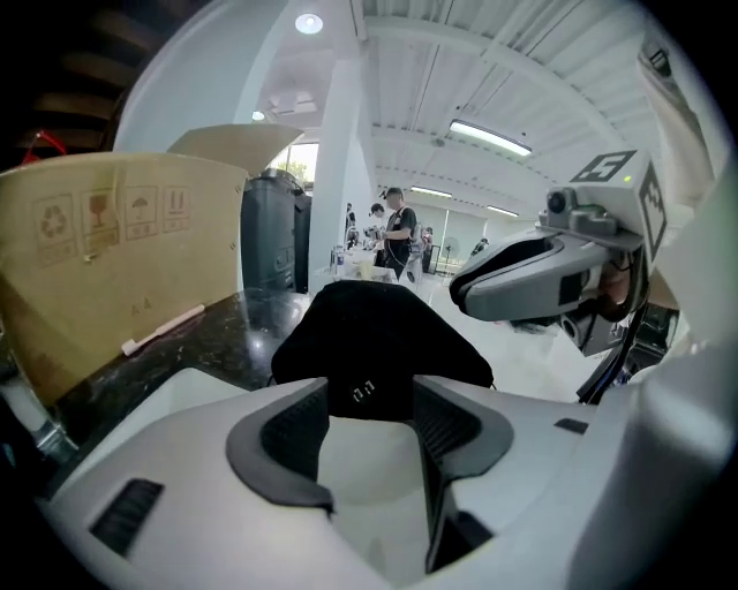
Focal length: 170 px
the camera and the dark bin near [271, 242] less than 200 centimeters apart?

yep

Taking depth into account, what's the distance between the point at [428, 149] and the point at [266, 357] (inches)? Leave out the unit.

155.3

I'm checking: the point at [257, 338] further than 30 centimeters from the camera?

nope

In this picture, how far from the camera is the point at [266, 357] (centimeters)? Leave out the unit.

19.8

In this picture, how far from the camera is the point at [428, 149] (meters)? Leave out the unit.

2.671

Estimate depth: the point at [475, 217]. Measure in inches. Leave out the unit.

163.1

